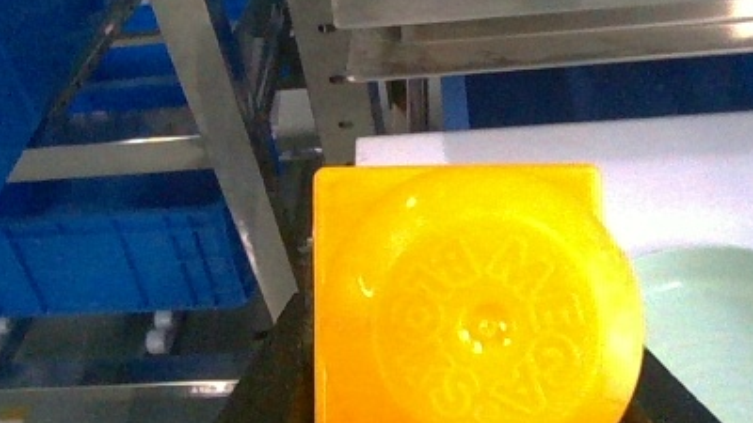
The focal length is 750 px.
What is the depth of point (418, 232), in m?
0.074
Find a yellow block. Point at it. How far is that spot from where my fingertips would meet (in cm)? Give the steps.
Where the fingertips would meet: pixel (434, 319), depth: about 10.0 cm
Yellow block: pixel (480, 307), depth: about 7.2 cm
Forward = object depth - fingertip depth = 7.2 - 10.0 = -2.8 cm
Right of the fingertips: about 0.2 cm
Down from the fingertips: about -0.8 cm
Total distance = sqrt(forward^2 + right^2 + down^2) = sqrt((-2.8)^2 + 0.2^2 + (-0.8)^2) = 2.9 cm
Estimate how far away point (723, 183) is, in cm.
40.7
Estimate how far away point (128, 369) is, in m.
0.915
